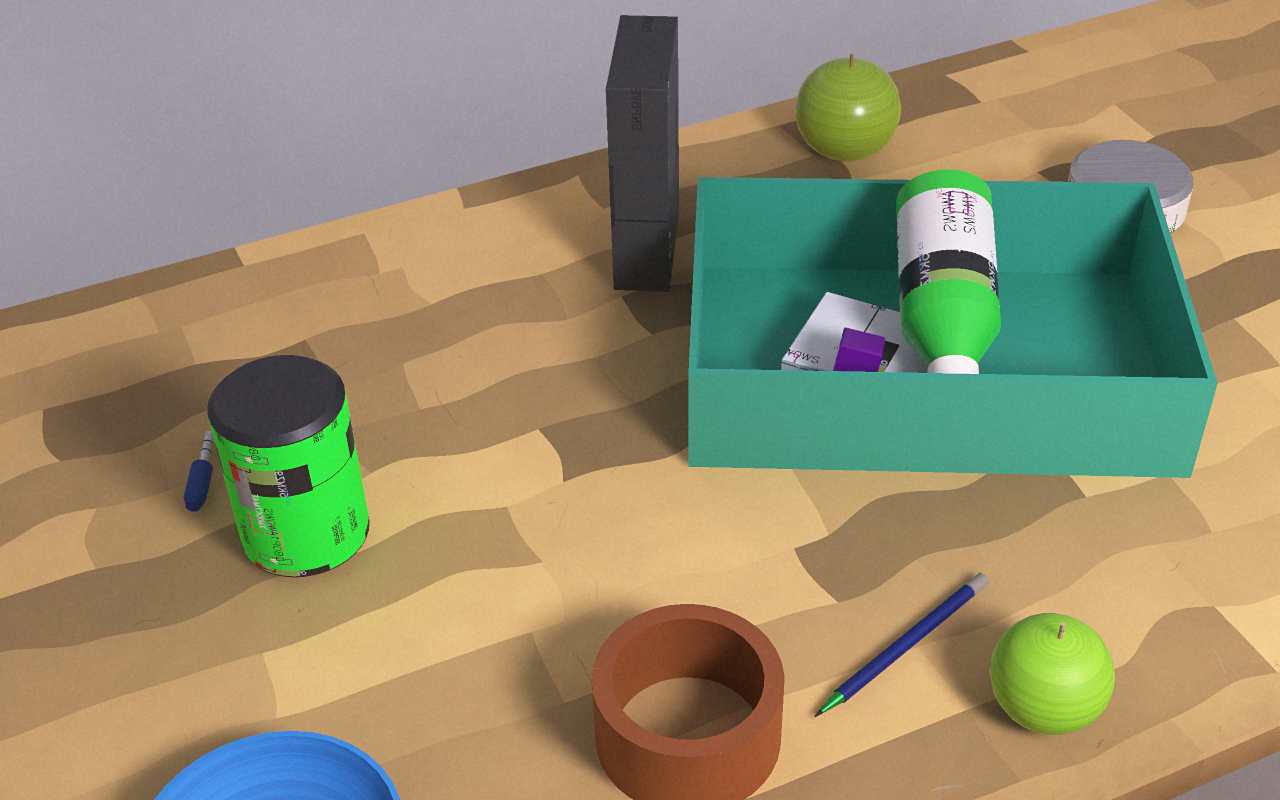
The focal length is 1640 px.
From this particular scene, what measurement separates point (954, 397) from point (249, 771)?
0.44 metres

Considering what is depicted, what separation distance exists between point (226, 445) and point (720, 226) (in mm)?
393

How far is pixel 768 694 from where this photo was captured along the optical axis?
0.81 m

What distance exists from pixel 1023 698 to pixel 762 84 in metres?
1.82

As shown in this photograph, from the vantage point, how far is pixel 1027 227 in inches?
43.37

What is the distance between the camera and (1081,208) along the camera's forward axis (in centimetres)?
108.9

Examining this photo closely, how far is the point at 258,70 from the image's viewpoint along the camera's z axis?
2589 millimetres

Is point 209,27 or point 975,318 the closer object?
point 975,318

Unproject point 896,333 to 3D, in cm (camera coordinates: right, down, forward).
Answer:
(16.2, -4.2, 103.8)

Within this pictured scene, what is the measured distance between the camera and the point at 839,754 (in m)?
0.84

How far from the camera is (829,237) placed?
111.6 centimetres

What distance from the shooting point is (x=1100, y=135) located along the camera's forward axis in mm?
1257

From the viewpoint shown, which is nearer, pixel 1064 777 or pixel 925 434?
pixel 1064 777

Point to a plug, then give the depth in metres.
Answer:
(199, 476), 0.980 metres

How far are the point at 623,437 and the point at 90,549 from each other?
1.057 feet

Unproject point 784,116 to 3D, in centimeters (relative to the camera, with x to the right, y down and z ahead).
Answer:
(11.3, -22.2, 128.6)

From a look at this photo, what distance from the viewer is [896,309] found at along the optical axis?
3.607 feet
